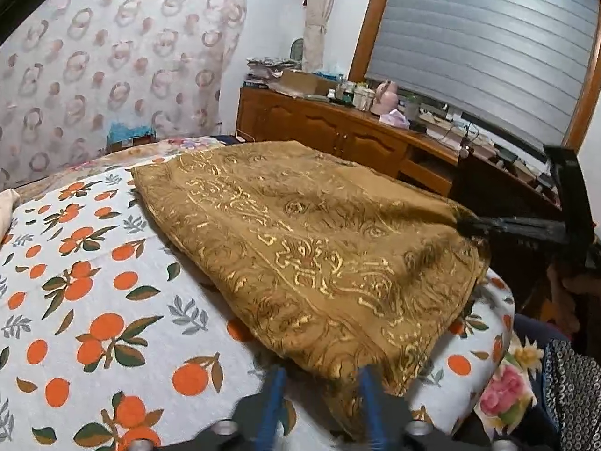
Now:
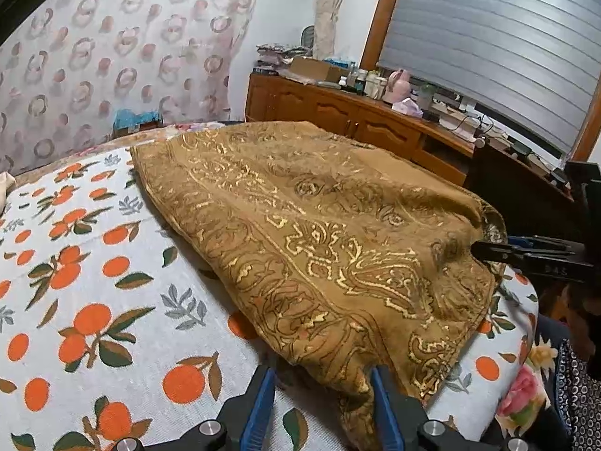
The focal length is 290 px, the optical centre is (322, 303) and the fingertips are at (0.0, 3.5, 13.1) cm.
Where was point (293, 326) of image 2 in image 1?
[282, 327]
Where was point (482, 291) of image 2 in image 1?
[458, 292]
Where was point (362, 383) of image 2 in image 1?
[335, 370]
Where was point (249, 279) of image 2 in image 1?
[245, 289]
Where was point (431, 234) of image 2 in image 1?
[406, 244]
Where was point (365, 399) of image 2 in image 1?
[340, 385]
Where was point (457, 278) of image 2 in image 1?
[430, 283]
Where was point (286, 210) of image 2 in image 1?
[275, 228]
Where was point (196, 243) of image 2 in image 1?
[198, 259]
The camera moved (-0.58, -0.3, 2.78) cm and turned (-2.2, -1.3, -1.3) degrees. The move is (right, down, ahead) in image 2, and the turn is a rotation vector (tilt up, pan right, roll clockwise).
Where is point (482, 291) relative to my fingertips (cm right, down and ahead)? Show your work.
In image 1: (458, 292)
Lens distortion: too large to triangulate
Estimated depth ≈ 21.4 cm
Right of the camera ≈ 13.4 cm
Down from the camera ≈ -1.0 cm
From the fingertips = (right, down, depth) − fingertips = (13.4, -1.0, 21.4) − (0.0, 3.5, 13.1) = (13.4, -4.5, 8.3) cm
Between the fingers? no
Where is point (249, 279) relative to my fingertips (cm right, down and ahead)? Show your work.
In image 1: (245, 289)
Lens distortion: small
Without the rotation = (245, 289) rotated by (2.2, 1.3, 1.3) degrees = (252, 276)
Shift in x = 252 − 249 = 3 px, too small to triangulate
Estimated depth ≈ 14.6 cm
Right of the camera = (x − centre x) × depth / focal length = (249 − 322) × 14.6 / 290 = -3.7 cm
Down from the camera = (y − centre y) × depth / focal length = (279 − 303) × 14.6 / 290 = -1.2 cm
From the fingertips = (right, down, depth) − fingertips = (-3.7, -1.2, 14.6) − (0.0, 3.5, 13.1) = (-3.7, -4.7, 1.5) cm
Between the fingers? no
